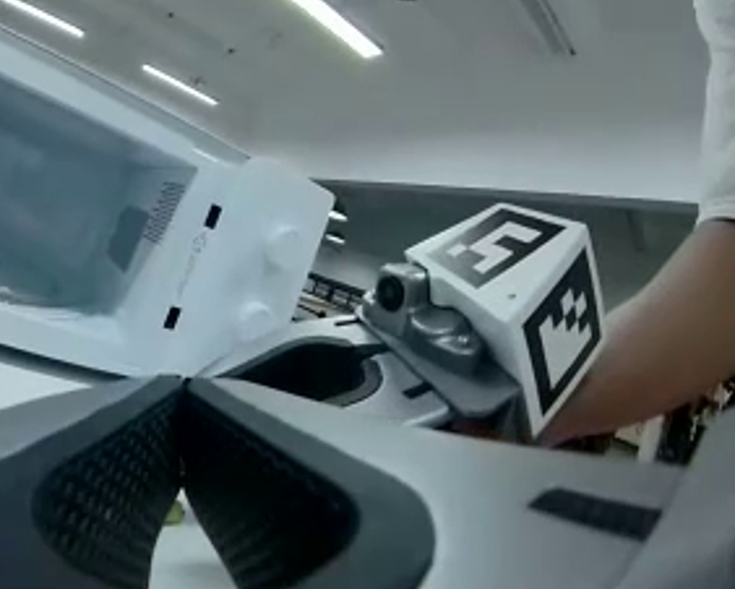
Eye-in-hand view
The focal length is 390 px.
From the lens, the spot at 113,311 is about 33.2 centimetres away.
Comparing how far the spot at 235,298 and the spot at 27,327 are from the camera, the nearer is the spot at 27,327.
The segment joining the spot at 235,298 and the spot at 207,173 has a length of 11.8 centimetres.
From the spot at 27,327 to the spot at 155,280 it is 12.0 centimetres.
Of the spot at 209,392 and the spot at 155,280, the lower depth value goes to the spot at 209,392.
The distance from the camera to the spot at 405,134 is 423.4 centimetres.
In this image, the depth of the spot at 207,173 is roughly 31.6 centimetres.
